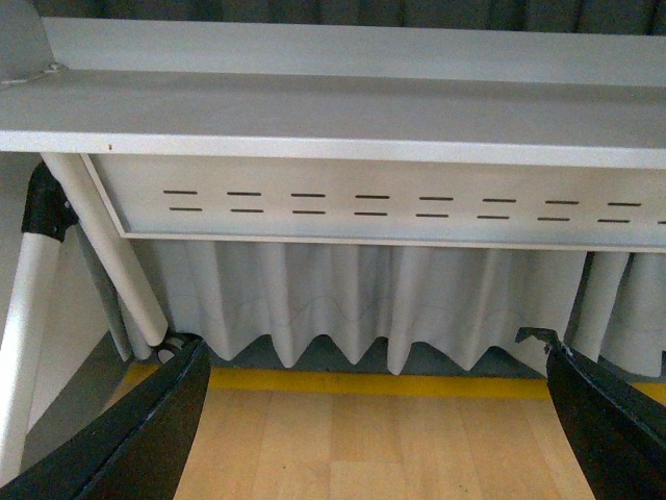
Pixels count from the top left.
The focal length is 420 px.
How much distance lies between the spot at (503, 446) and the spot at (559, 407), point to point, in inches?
28.8 in

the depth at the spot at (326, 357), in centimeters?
86.1 cm

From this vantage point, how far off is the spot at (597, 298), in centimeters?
71.4 cm

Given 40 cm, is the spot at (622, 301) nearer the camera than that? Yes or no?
no

